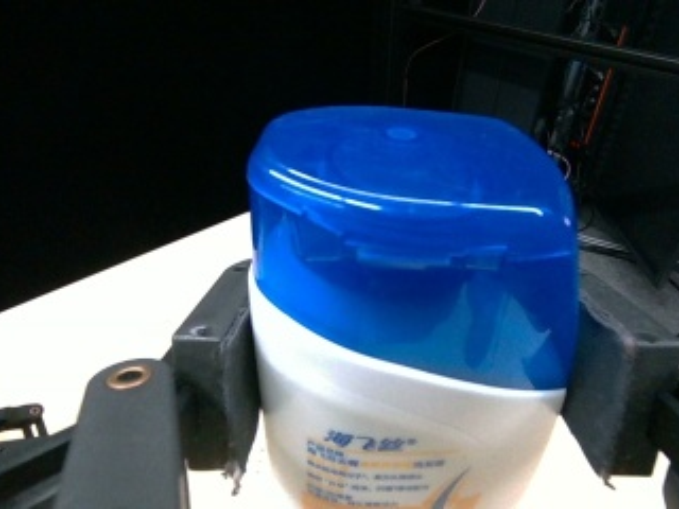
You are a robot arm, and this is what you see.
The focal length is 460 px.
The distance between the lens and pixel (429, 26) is 115 centimeters.
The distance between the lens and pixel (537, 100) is 120 centimeters.
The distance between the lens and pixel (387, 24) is 121 centimeters.
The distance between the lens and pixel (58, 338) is 43 centimeters.
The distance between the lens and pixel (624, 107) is 153 centimeters.
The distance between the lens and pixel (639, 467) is 7 centimeters.
